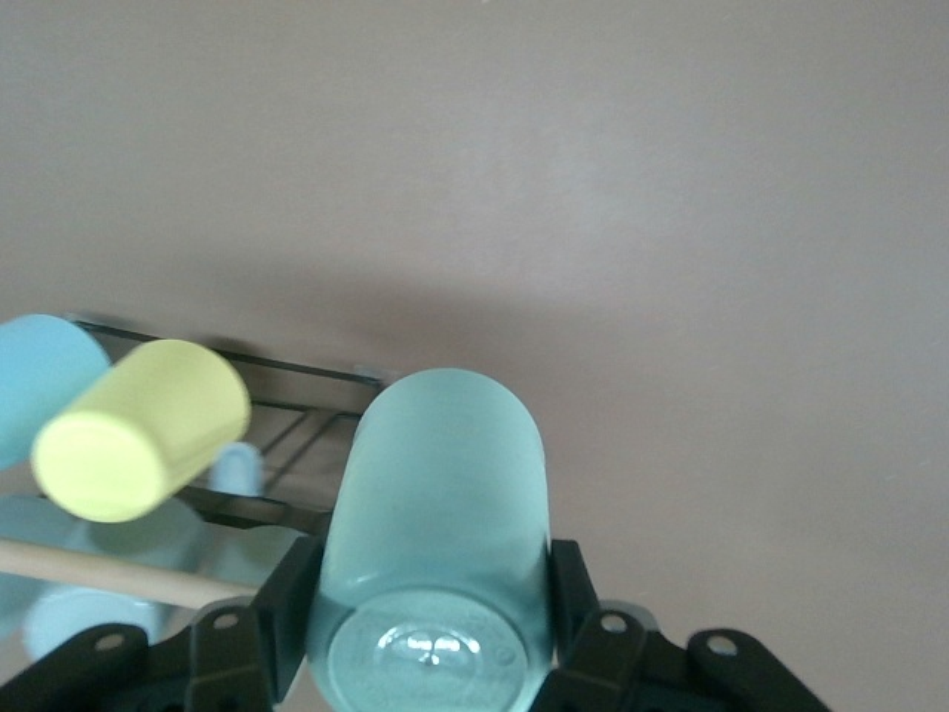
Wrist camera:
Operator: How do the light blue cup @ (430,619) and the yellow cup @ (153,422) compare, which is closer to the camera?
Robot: light blue cup
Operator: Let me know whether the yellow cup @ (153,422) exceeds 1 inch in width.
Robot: yes
